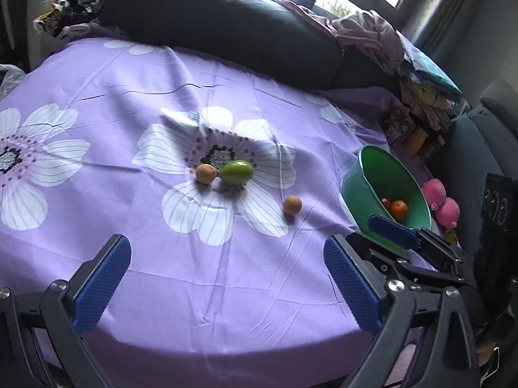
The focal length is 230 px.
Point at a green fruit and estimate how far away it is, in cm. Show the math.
Location: (236, 171)
Endpoints: (222, 180), (251, 165)
Apparent span = sqrt((251 - 222)^2 + (180 - 165)^2) = 33 px
Real span: about 4.3 cm
Distance from the camera = focal length * real span / apparent span = 230 * 4.3 / 33 = 30.0 cm
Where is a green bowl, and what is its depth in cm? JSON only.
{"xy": [377, 175], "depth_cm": 41.6}
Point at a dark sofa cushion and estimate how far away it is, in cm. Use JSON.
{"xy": [158, 8], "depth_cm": 50.6}
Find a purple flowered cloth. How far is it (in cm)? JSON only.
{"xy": [228, 304], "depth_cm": 18.9}
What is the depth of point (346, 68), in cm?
63.2
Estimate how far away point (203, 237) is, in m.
0.24
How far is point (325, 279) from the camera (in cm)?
24.4
